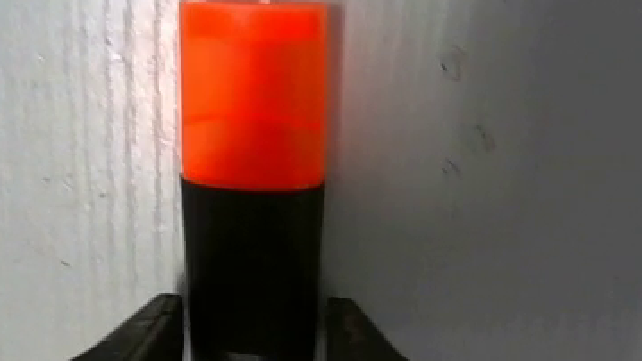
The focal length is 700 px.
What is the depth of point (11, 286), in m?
0.16
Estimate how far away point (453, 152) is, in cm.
13.5
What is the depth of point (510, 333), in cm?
14.7
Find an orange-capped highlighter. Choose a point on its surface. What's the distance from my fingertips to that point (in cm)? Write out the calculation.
Where the fingertips would meet: at (252, 312), depth ≈ 14.9 cm
Orange-capped highlighter: at (253, 56), depth ≈ 11.7 cm
Forward = object depth - fingertip depth = 11.7 - 14.9 = -3.2 cm
Right of the fingertips ≈ 0.1 cm
Down from the fingertips ≈ -4.6 cm
Total distance = √(forward² + right² + down²) = √((-3.2)² + 0.1² + (-4.6)²) = 5.6 cm
